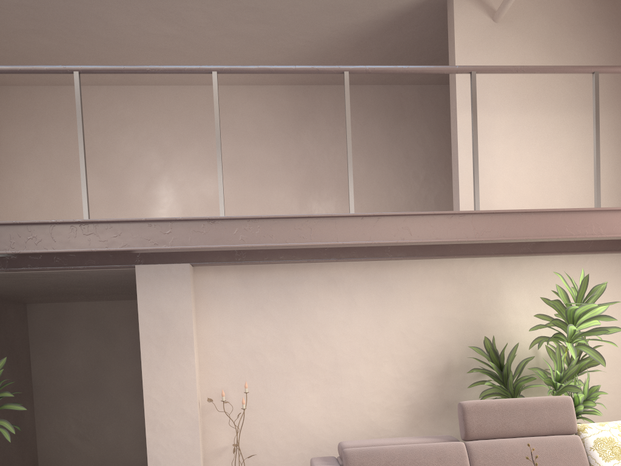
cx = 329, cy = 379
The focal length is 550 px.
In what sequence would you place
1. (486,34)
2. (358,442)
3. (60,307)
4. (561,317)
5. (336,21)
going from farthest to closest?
(60,307)
(336,21)
(486,34)
(561,317)
(358,442)

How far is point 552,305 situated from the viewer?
4109 millimetres

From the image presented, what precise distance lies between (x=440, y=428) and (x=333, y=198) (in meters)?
3.05

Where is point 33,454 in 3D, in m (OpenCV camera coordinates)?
(-3.50, 0.89, 6.51)

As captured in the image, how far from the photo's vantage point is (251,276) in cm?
436

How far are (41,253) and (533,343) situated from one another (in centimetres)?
353

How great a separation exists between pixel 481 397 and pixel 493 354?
1.39ft

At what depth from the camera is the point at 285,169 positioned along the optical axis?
612cm

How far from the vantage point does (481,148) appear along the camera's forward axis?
457 cm

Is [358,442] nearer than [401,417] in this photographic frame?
Yes

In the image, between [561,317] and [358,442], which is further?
[561,317]

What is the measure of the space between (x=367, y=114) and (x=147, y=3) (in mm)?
2519

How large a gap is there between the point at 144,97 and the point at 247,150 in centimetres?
121

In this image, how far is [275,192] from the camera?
612 centimetres

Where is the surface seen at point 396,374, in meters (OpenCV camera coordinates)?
(0.55, -0.05, 4.51)

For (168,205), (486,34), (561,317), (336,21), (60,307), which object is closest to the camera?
(561,317)

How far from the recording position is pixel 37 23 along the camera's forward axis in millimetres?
4772

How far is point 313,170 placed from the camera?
6146 millimetres

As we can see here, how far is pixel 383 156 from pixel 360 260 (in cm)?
243

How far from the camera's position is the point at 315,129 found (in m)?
6.13

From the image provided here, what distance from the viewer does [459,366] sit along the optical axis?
14.9ft

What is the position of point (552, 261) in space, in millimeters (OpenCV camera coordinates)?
(1857, -983, 4576)

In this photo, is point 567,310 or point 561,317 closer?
point 567,310
